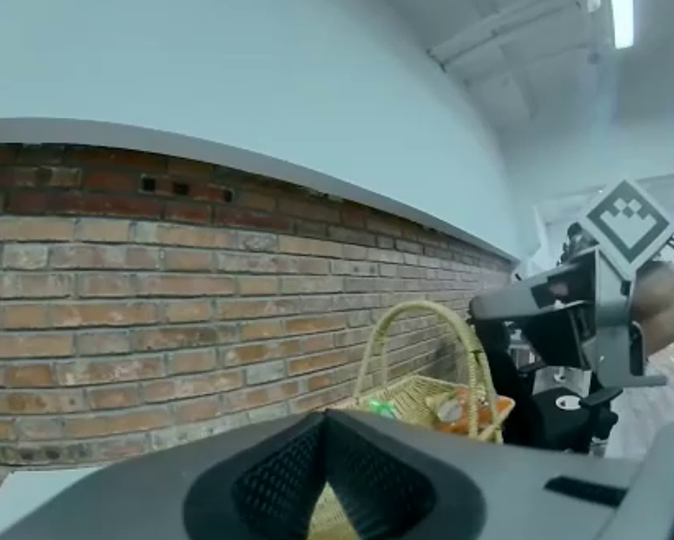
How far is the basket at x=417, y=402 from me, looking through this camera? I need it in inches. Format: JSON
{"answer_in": 13}

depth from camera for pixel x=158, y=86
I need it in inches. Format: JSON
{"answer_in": 15}

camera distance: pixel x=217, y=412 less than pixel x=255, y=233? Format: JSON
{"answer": true}

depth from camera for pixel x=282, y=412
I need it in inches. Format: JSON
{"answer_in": 24}

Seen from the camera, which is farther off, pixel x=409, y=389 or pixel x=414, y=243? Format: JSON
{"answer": "pixel x=414, y=243"}

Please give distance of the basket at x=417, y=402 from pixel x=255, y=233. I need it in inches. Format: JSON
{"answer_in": 22}

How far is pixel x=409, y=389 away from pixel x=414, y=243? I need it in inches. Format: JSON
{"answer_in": 36}

